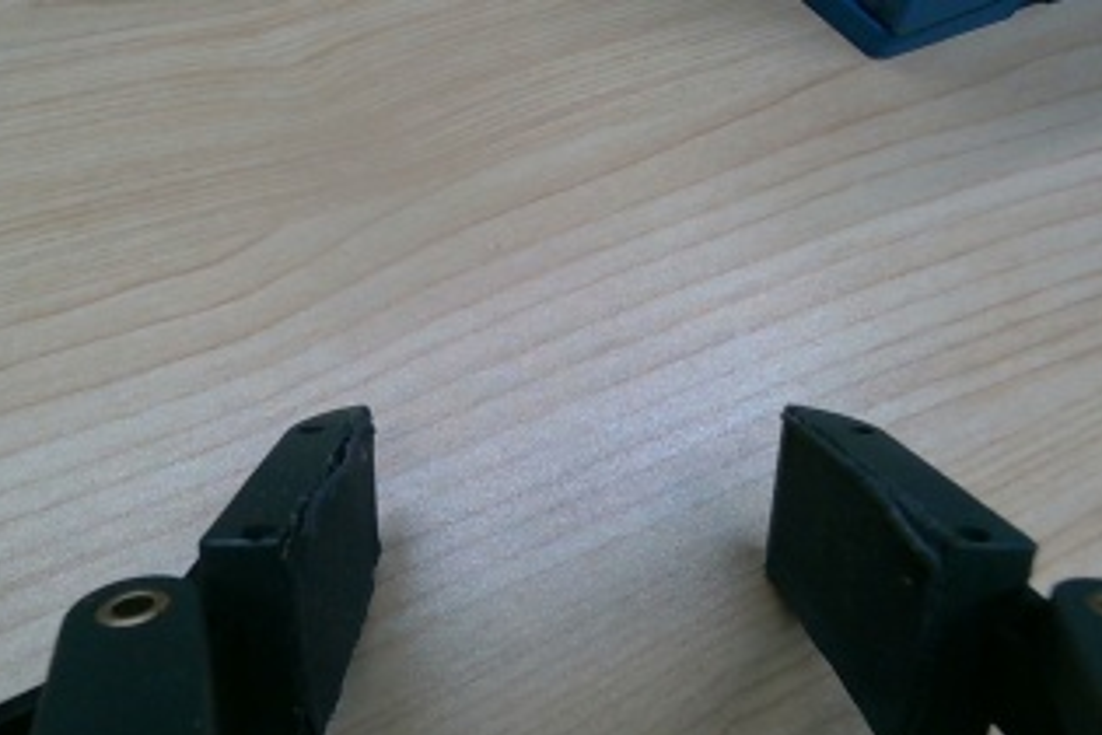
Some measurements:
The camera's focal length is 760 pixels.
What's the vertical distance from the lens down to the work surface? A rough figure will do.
About 4 inches.
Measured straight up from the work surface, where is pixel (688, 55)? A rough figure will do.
About 0 inches.
